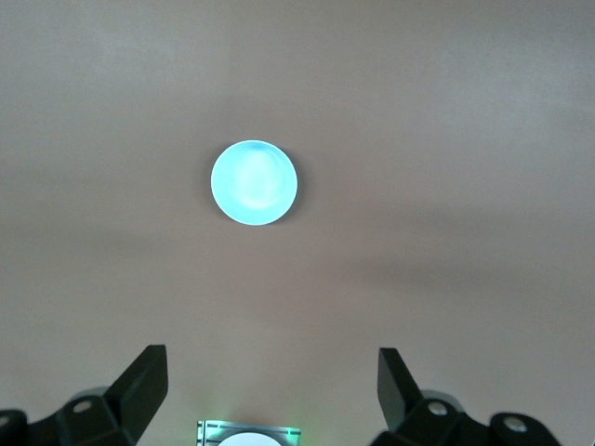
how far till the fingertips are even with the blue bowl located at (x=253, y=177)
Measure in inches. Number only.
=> 15.2
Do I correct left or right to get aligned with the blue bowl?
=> left
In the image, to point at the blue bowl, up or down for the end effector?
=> up
